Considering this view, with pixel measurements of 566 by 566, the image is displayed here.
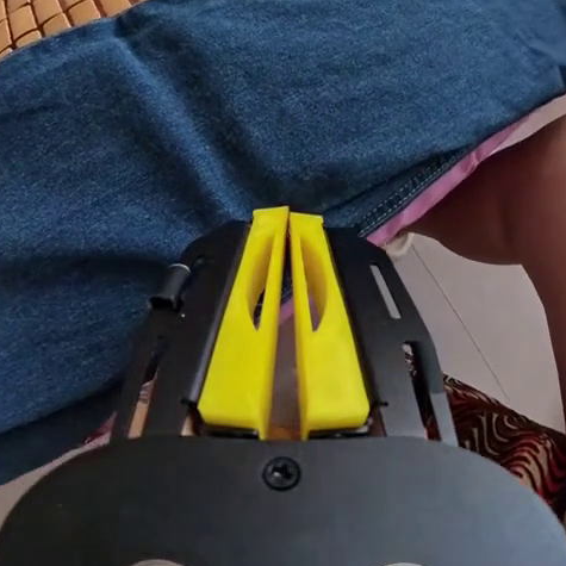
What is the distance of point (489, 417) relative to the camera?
0.993ft

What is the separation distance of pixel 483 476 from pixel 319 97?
0.21m

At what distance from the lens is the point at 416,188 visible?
224 mm

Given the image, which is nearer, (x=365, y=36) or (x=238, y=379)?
(x=238, y=379)

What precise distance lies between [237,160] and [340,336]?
141 millimetres

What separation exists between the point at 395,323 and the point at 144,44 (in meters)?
0.23

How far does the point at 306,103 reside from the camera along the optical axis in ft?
0.61

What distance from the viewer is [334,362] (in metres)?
0.08

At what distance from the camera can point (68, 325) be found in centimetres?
17.6

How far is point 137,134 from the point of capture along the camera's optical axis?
174mm

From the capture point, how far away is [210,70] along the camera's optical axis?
0.18 metres

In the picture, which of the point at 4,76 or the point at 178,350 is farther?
the point at 4,76

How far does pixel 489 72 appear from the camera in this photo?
0.697 feet

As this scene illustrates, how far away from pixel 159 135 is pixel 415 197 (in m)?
0.18

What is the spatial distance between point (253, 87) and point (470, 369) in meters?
0.87

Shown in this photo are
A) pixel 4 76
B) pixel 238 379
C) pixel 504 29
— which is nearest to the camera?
pixel 238 379

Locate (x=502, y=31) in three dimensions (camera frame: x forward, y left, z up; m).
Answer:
(0.211, -0.209, 0.223)

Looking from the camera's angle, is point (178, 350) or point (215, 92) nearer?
point (178, 350)

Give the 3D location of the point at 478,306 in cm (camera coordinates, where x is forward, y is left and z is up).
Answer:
(80.0, -50.8, -8.1)

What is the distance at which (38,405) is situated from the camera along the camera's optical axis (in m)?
0.18

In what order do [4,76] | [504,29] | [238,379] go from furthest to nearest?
1. [504,29]
2. [4,76]
3. [238,379]

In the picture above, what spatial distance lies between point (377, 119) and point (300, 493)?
0.696 ft

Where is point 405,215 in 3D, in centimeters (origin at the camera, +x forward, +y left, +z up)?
(23.2, -9.0, 4.7)
